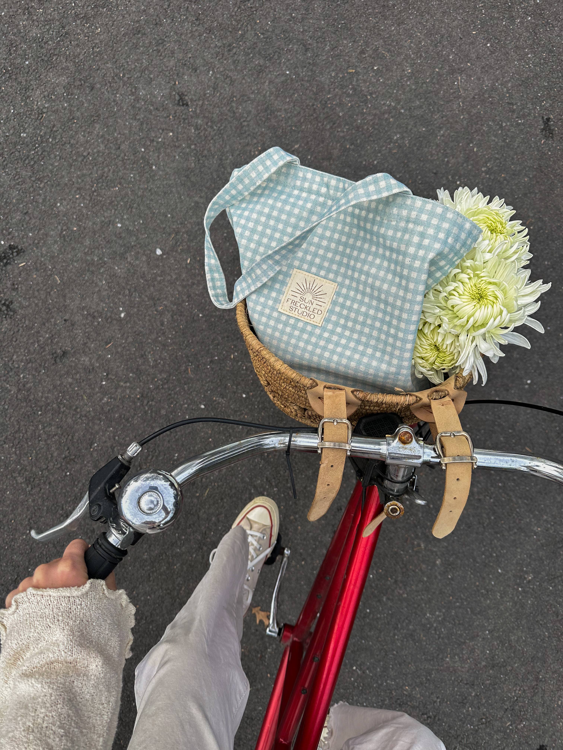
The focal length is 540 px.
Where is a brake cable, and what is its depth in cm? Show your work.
Pixel: (220, 421)
Opposite edges: (139, 441), (314, 427)
Size in pixels = √((314 - 139)² + (441 - 427)²) = 176 px
Real size ≈ 23.6 cm
Distance from the camera = focal length · real size / size in pixels = 540 · 23.6 / 176 = 72.4 cm
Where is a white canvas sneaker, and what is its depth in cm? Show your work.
Pixel: (257, 539)
Opposite edges: (245, 613), (263, 497)
Size in pixels = √((263 - 245)² + (613 - 497)²) = 117 px
Real size ≈ 25.0 cm
Distance from the camera = focal length · real size / size in pixels = 540 · 25.0 / 117 = 115.4 cm
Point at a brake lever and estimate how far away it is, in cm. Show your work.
Pixel: (96, 496)
Opposite edges: (50, 541), (140, 446)
Size in pixels = √((140 - 50)² + (541 - 446)²) = 131 px
Real size ≈ 15.6 cm
Distance from the camera = focal length · real size / size in pixels = 540 · 15.6 / 131 = 64.3 cm
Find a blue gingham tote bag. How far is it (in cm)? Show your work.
Pixel: (335, 266)
Opposite edges: (215, 196), (418, 318)
Size in pixels = √((418 - 215)² + (318 - 196)²) = 237 px
Real size ≈ 34.1 cm
Distance from the camera = focal length · real size / size in pixels = 540 · 34.1 / 237 = 77.7 cm
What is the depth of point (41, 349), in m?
1.252
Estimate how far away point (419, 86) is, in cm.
122.7
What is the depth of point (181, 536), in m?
1.218
